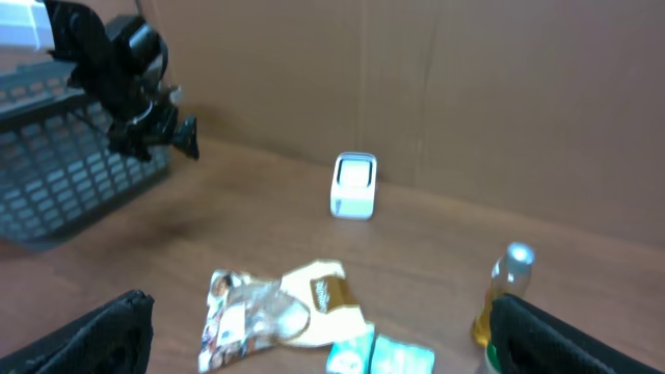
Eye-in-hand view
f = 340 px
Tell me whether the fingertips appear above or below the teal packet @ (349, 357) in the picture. Above
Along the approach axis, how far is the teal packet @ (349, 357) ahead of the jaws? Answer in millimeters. Approx. 230 millimeters
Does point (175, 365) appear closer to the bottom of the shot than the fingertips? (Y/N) Y
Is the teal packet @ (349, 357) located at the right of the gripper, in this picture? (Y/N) Y
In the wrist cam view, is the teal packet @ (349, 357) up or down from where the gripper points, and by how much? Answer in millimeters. 312 millimeters down
